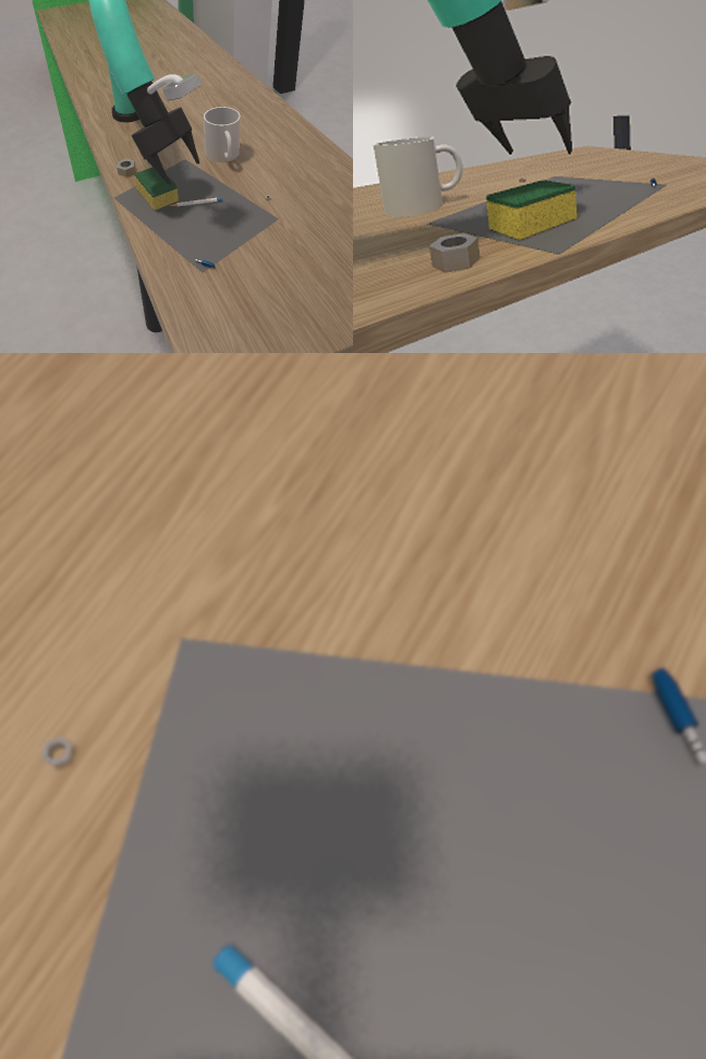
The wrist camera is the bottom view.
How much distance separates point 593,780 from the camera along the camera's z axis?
0.890 ft

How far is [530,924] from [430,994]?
4.0 cm

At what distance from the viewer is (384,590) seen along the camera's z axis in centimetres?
31.2

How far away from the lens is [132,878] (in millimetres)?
259

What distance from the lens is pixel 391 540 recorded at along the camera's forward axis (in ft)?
1.062

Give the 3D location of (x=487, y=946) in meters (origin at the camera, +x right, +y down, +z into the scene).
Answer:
(0.043, 0.077, 0.245)

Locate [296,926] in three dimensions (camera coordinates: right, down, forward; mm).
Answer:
(-18, 72, 250)

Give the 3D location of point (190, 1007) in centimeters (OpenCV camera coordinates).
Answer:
(-5.1, 9.4, 23.9)

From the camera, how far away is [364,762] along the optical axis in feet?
0.908

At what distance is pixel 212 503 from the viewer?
336mm

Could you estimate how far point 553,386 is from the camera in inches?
14.28

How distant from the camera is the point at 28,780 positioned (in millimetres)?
277

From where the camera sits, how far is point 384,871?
25.8cm
